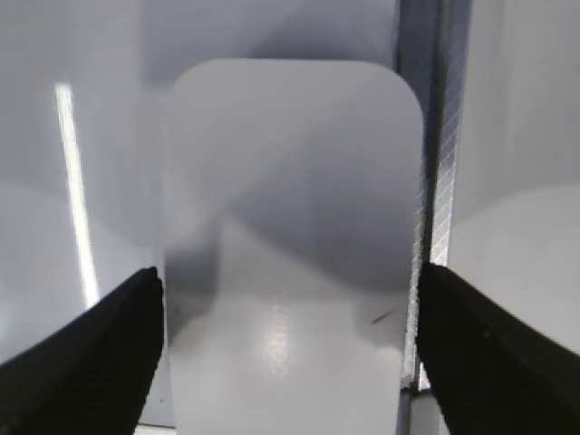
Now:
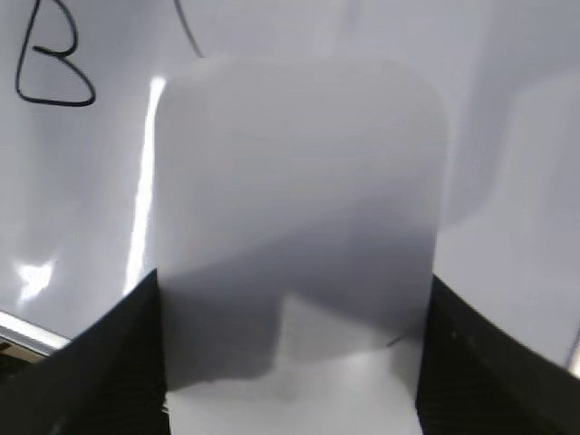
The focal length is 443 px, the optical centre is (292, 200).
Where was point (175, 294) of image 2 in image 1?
moved
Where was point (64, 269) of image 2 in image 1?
out of view
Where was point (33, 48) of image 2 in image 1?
out of view
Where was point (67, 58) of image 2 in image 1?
out of view
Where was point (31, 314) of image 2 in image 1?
out of view
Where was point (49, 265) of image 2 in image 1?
out of view
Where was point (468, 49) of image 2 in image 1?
out of view
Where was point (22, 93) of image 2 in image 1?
out of view
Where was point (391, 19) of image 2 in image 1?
out of view
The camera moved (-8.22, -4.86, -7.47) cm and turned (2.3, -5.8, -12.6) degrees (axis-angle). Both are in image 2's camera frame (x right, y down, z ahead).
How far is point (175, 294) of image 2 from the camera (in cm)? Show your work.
In image 1: it moved, so can't triangulate
Depth by eye ≈ 10.0 cm
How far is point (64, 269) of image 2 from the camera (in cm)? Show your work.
In image 1: out of view, so can't triangulate
Depth by eye ≈ 27.8 cm
